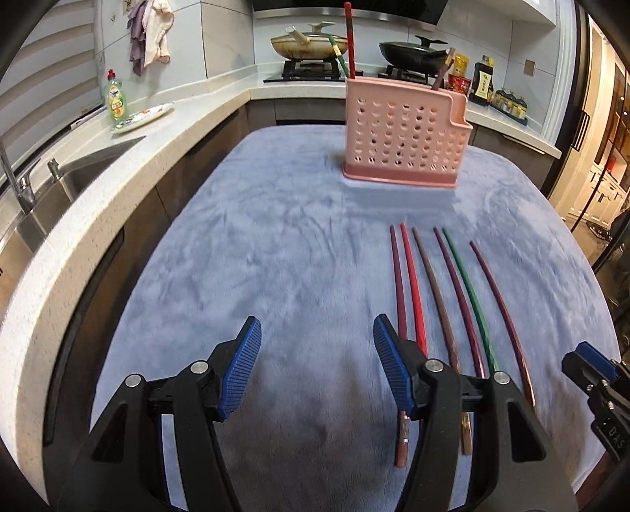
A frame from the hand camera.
(1) Camera-to-point column 130, row 163 range?
A. 0.191 m
B. 0.271 m
Solution: B
(2) Can you estimate how far point column 130, row 163 is from point column 237, row 303?
A. 0.451 m
B. 0.291 m
Solution: B
(3) quick check: point column 237, row 303 or point column 411, row 139 closer to cam?
A. point column 237, row 303
B. point column 411, row 139
Solution: A
(4) farther from camera: point column 167, row 309 than point column 188, row 219?
A. Yes
B. No
Solution: B
(5) distance from point column 188, row 219 to point column 167, row 309?
A. 0.132 m
B. 0.073 m
C. 0.022 m
D. 0.040 m
Solution: A
(6) When you look at this photo, can you tell me which of the two, point column 204, row 86 or point column 384, row 223, is positioned farther away from the camera that took it?
A. point column 384, row 223
B. point column 204, row 86
Solution: B
